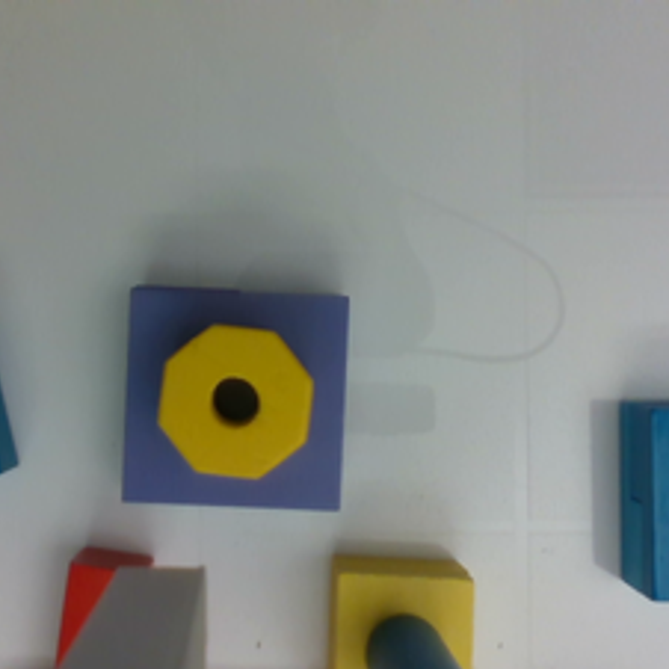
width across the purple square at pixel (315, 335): 8 centimetres
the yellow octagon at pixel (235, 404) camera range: 32 centimetres
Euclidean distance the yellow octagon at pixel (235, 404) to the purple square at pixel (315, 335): 4 centimetres
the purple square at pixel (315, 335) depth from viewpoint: 33 centimetres
